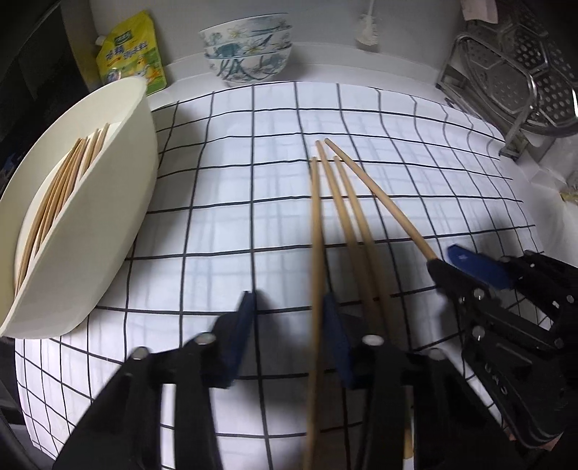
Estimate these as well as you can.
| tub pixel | (x=108, y=216) |
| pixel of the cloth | (x=235, y=180) |
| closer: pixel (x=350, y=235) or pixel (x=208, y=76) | Pixel (x=350, y=235) |
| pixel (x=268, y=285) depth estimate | 131 millimeters |
